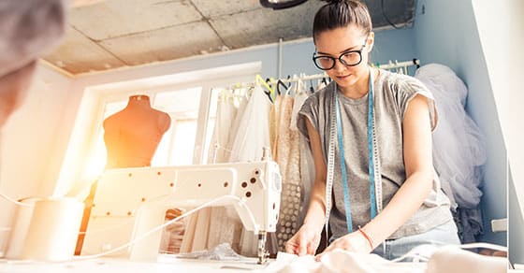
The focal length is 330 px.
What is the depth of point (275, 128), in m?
1.43
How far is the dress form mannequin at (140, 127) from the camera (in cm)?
111.5
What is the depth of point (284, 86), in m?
1.58
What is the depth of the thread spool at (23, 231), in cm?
67.4
